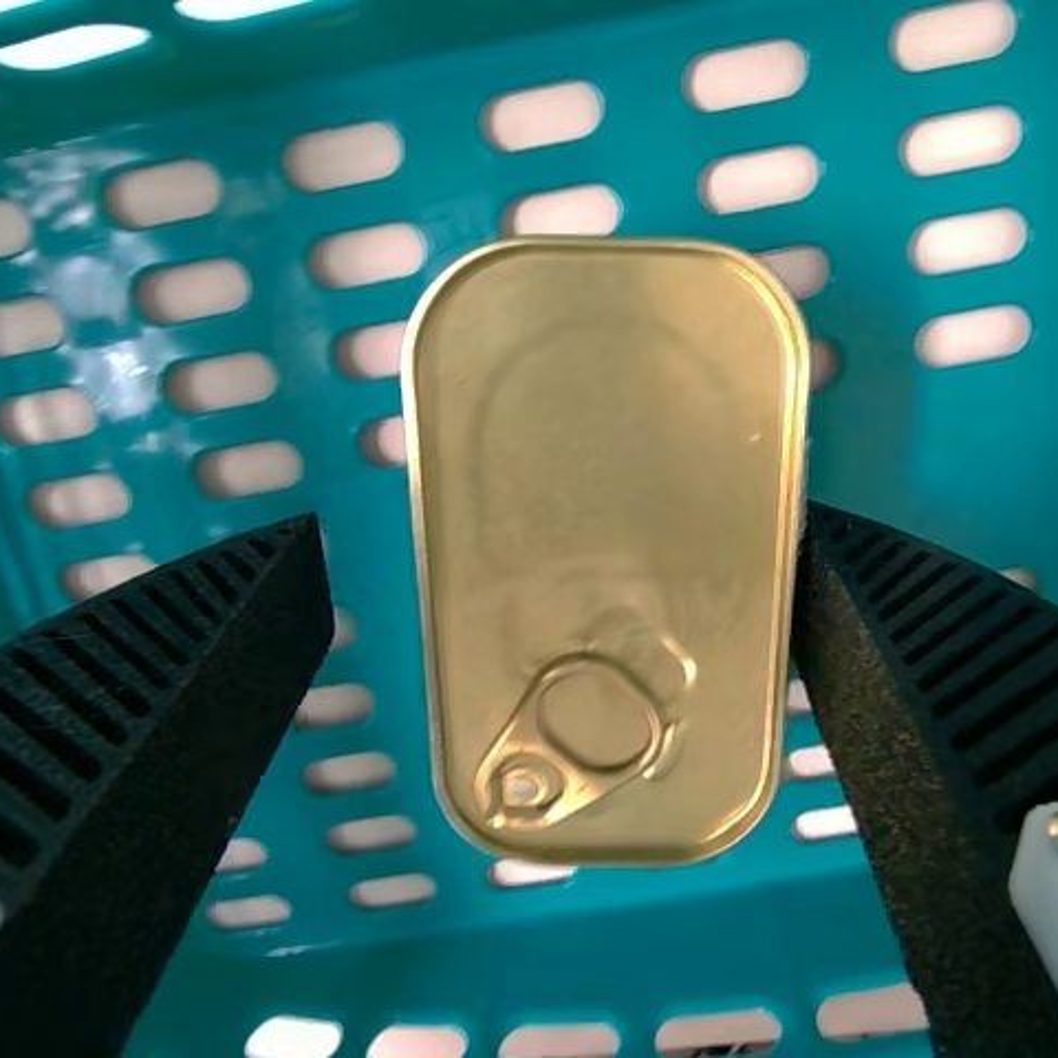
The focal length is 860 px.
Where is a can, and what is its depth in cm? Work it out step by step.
Position in the image: (605, 391)
Opposite edges: (417, 551), (794, 551)
Size in the image = 794 - 417 = 377 px
Physical size ~ 5.6 cm
Distance = focal length * physical size / size in the image = 860 * 5.6 / 377 = 12.8 cm
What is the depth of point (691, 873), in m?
0.208
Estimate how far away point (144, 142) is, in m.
0.157
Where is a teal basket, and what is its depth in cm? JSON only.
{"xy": [1037, 219], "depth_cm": 16.2}
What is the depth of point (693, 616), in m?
0.130
